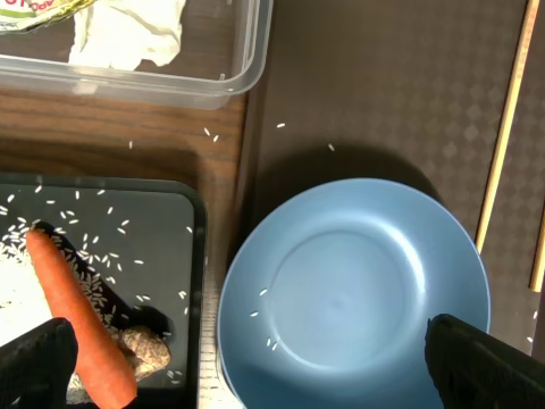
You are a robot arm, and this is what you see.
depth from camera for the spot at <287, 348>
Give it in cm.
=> 30.4cm or so.
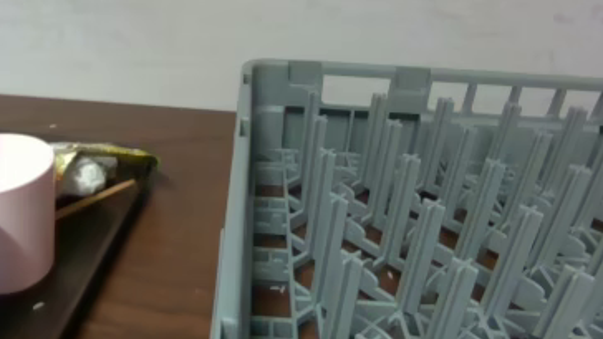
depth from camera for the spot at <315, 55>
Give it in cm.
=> 58.8cm or so.
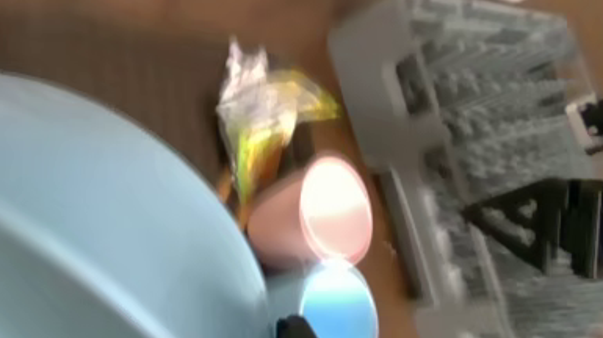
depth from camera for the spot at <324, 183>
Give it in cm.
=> 39.5cm or so.
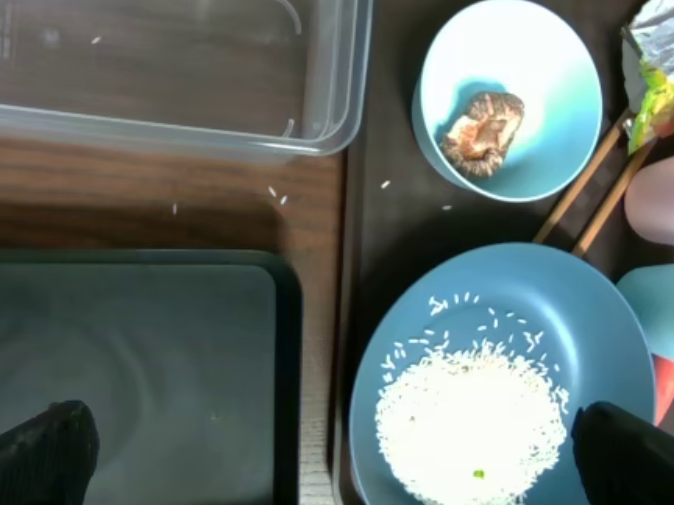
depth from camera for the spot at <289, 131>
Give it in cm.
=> 31.5cm or so.
